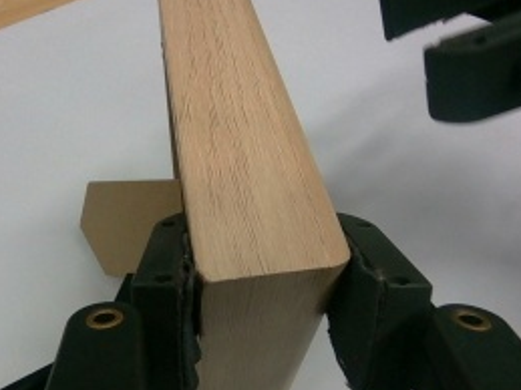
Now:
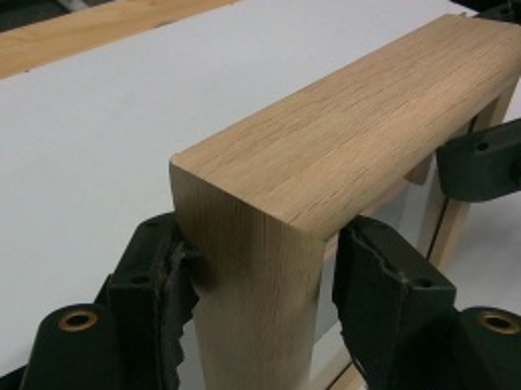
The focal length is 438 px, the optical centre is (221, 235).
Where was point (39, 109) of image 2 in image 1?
out of view
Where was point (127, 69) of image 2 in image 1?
out of view
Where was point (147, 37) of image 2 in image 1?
[19, 28]
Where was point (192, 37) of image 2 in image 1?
[67, 24]
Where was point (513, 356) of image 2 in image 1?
on the gripper
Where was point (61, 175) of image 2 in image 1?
out of view
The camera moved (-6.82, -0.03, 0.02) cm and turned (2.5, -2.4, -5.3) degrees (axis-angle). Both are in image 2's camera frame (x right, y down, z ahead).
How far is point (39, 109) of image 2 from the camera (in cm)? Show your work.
In image 1: out of view, so can't triangulate
Depth ≈ 27.6 cm
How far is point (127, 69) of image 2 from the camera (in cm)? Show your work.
In image 1: out of view, so can't triangulate
Depth ≈ 31.6 cm
